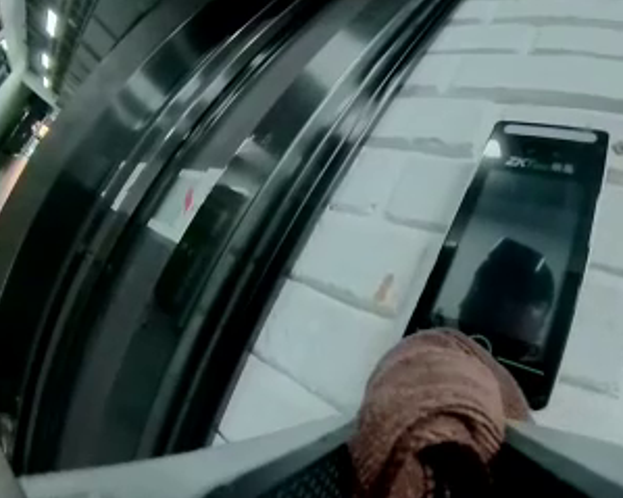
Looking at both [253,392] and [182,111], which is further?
[182,111]

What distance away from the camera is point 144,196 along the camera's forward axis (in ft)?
3.224

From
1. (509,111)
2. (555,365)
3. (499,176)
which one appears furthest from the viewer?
(509,111)

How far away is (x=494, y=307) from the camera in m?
0.119

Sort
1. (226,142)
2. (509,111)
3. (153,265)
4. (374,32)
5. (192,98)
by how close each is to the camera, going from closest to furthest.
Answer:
(509,111), (374,32), (153,265), (226,142), (192,98)

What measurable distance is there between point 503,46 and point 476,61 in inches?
1.31

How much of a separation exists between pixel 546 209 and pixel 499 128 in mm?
70

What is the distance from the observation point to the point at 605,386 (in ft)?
0.304

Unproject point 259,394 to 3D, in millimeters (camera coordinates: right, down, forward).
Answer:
(-40, 98, 214)

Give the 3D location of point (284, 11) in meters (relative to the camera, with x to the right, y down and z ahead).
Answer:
(-0.162, -0.890, 1.094)

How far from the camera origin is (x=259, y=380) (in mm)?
220

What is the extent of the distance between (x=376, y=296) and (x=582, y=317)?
0.120m

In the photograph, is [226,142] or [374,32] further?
[226,142]

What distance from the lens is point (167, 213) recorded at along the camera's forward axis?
36.47 inches

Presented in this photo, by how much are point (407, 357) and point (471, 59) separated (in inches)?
11.24

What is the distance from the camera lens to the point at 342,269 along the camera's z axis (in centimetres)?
21.6

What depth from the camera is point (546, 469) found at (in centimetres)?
4.9

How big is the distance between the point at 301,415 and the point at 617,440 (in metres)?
0.175

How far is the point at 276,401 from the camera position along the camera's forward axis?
0.670ft

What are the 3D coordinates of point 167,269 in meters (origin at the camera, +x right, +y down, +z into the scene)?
(-0.119, 0.016, 0.271)

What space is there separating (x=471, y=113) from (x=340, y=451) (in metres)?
0.240

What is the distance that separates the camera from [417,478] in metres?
0.067

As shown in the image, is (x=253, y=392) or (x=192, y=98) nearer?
(x=253, y=392)
